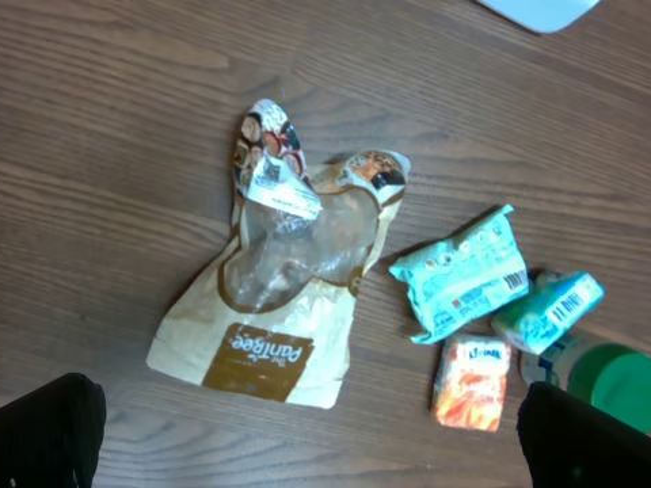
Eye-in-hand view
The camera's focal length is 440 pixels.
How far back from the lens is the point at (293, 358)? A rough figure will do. ~33 cm.
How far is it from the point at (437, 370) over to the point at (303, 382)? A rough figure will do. ~12 cm.
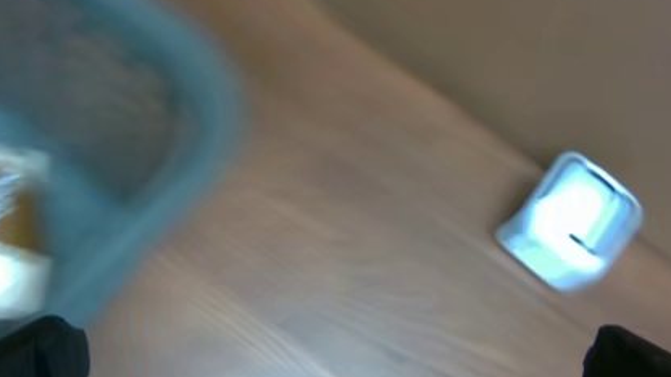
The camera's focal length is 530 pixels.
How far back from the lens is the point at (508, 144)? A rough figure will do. ~70 cm.
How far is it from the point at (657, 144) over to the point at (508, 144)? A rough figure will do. ~17 cm.
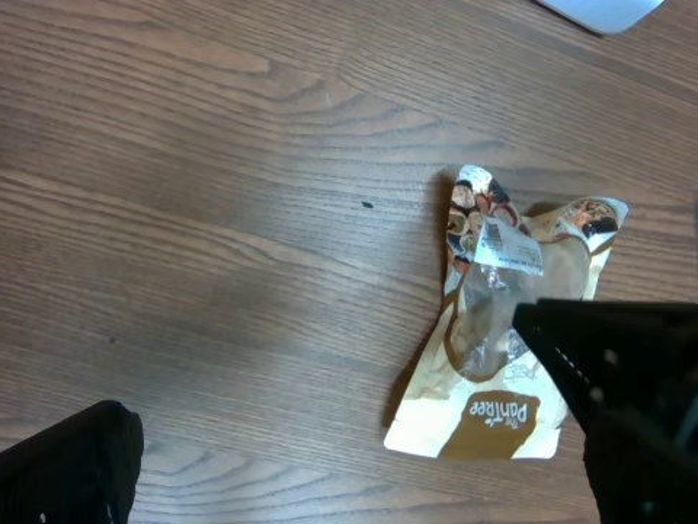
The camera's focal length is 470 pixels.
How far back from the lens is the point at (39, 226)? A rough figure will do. ~32 cm.
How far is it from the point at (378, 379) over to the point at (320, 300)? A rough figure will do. ~8 cm.
